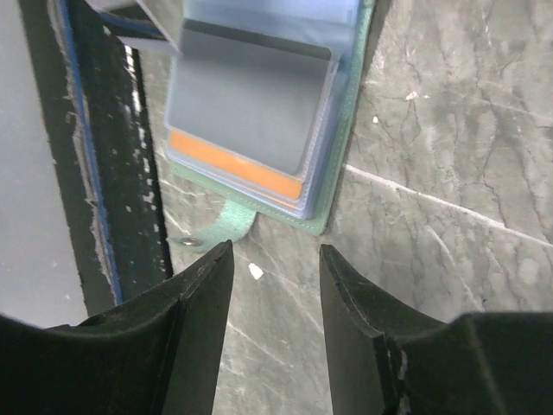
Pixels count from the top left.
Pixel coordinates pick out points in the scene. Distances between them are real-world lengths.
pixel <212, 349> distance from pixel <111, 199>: 20.5 cm.
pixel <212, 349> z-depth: 11.1 cm.
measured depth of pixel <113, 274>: 30.0 cm.
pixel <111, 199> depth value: 28.1 cm.
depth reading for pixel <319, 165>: 16.4 cm.
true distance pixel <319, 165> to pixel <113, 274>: 21.3 cm.
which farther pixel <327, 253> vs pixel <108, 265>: Pixel <108, 265>.
